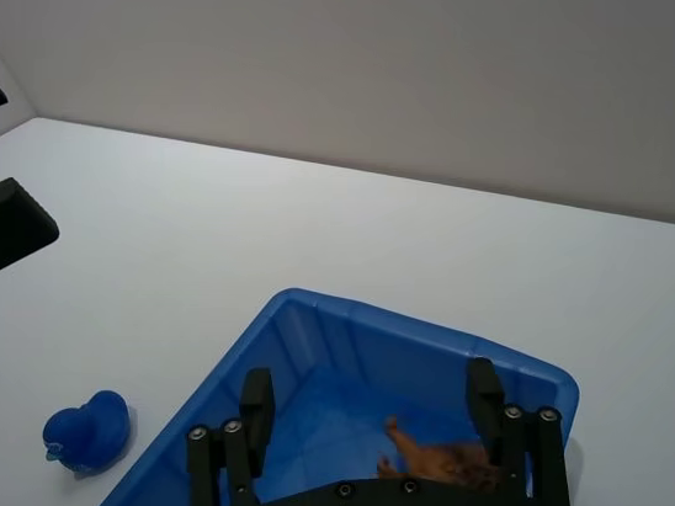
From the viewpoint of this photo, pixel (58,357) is 0.414 m away.
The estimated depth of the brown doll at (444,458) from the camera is 0.248 m.
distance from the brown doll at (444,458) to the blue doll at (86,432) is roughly 0.223 m
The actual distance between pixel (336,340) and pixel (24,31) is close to 0.708 m.
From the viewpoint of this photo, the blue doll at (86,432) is 0.311 m away.
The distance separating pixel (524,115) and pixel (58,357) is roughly 0.439 m.
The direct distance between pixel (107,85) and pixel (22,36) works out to 0.161 m.
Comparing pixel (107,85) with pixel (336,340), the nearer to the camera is pixel (336,340).
